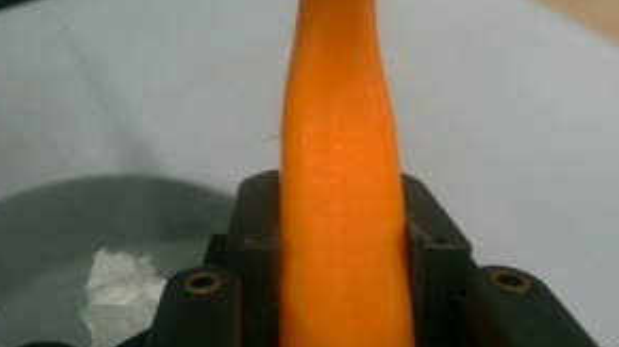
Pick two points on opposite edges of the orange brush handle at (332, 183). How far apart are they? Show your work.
True span ≈ 2.3 cm
Edge pixels: (281, 185), (400, 181)
Span in pixels = √((400 - 281)² + (185 - 181)²) = 119 px
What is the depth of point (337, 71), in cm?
9.5
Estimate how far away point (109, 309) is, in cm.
20.4
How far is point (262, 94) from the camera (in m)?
0.287
